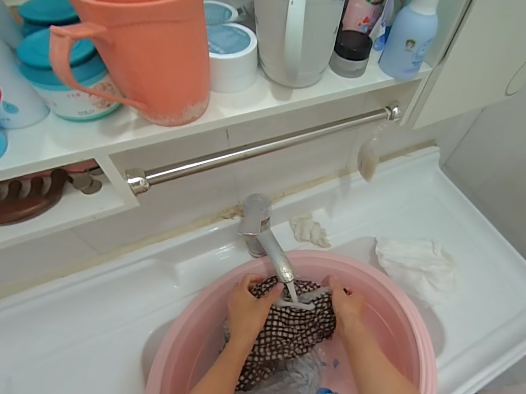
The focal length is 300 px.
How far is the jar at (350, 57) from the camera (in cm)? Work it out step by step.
Edge pixels: (357, 31), (344, 77)
Actual size ~ 5.7 cm
Size in the image = sqrt((357 - 344)**2 + (77 - 31)**2) = 48 px
Depth = focal length * actual size / size in the image = 300 * 5.7 / 48 = 35.6 cm
